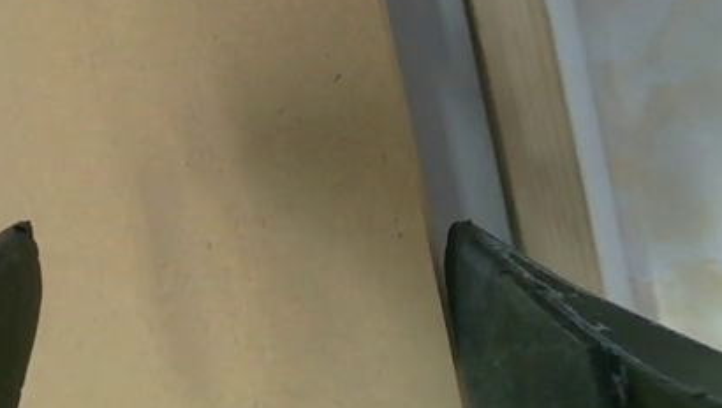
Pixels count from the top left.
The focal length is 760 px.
The spot at pixel (652, 196) appears at a camera distance of 0.17 m.
The spot at pixel (386, 136) sits 0.18 m from the camera.
The spot at pixel (199, 164) has a depth from the camera of 0.21 m.
The Euclidean distance from the spot at pixel (652, 196) to the spot at pixel (199, 164) measures 0.11 m.
Relative to the camera, the spot at pixel (488, 102) sits at a depth of 0.18 m.
The camera is separated from the spot at pixel (62, 405) by 0.27 m.
